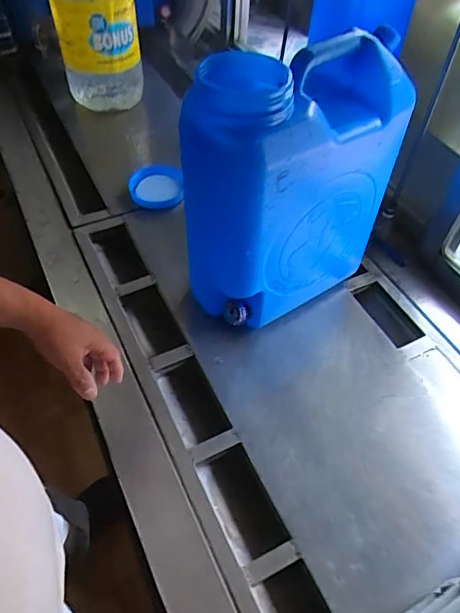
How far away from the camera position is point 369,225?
0.855 meters

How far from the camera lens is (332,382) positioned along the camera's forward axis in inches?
31.89

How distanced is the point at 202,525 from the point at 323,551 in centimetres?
17.1

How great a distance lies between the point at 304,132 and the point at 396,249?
0.488 metres

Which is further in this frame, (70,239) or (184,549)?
(70,239)

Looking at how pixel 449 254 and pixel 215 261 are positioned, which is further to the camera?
pixel 449 254

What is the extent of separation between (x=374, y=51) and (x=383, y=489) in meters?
0.626

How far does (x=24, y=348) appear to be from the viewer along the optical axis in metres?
1.436

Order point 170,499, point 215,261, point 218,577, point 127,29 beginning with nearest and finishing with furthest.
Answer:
point 218,577 → point 170,499 → point 215,261 → point 127,29

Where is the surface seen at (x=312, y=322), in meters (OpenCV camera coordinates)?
(0.159, 0.030, 0.899)

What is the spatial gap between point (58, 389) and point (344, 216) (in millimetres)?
1074

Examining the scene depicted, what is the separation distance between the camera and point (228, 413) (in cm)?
76.0

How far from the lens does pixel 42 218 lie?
1.014 metres

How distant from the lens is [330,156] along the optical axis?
2.065ft

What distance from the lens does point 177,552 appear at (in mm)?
621

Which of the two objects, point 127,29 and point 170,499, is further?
point 127,29

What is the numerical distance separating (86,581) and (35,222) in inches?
35.50

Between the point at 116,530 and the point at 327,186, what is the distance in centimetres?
107.4

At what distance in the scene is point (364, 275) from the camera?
0.975 meters

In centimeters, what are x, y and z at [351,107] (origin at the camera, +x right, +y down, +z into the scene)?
(17.1, -28.0, 65.2)

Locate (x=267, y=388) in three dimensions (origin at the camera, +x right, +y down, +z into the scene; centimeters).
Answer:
(6.5, 14.0, 78.9)

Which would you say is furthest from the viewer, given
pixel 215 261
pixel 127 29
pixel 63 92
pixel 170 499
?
pixel 63 92

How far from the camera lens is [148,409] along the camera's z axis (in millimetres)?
758
